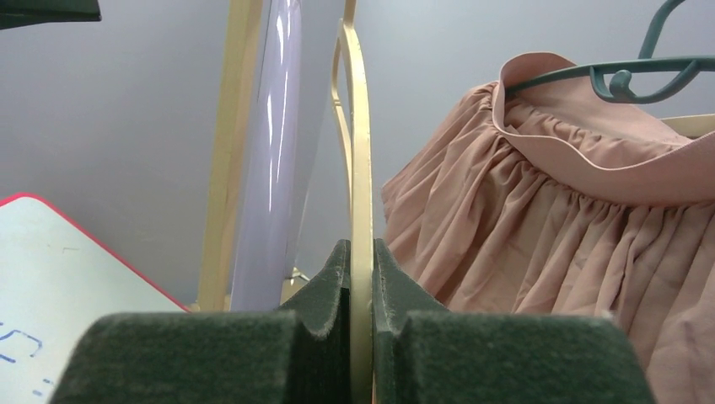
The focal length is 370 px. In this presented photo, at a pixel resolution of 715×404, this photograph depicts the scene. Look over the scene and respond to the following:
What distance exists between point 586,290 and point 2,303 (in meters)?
0.491

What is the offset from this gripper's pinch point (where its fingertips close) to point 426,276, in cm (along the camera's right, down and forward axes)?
(5.2, 4.1, 15.1)

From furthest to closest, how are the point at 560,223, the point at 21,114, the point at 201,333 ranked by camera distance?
1. the point at 21,114
2. the point at 560,223
3. the point at 201,333

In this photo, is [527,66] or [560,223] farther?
[527,66]

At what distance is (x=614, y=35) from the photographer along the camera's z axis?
48.1 cm

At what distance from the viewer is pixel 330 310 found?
0.077 metres

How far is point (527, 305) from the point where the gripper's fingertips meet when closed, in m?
0.127

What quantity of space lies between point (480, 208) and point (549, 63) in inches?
5.01

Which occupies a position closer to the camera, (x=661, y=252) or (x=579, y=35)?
(x=661, y=252)

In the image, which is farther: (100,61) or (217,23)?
(217,23)

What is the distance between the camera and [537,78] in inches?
11.35

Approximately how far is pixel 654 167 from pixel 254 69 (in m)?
0.217

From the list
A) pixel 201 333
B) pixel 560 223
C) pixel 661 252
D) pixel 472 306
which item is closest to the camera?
pixel 201 333

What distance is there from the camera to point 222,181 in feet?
0.759

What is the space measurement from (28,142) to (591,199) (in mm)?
659

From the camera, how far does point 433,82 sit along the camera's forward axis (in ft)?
2.177

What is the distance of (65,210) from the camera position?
545 mm

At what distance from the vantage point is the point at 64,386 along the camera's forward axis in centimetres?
3.1

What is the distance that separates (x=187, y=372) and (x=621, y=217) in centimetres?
22.3

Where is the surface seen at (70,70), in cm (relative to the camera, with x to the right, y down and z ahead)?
(-40.9, -19.2, 50.2)

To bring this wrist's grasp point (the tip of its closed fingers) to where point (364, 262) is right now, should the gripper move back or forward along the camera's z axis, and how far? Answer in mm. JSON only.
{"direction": "back", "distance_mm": 40}

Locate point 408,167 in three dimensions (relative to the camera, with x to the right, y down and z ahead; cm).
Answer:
(4.7, -4.3, 39.1)

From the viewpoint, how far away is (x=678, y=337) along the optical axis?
0.497 ft

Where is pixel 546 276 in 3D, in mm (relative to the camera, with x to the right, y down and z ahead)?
(108, 40, 215)

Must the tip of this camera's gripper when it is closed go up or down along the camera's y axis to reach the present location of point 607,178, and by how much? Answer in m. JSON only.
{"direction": "up", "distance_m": 0.030}

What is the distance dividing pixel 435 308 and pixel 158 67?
66.0cm

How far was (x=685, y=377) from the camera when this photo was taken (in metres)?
0.148
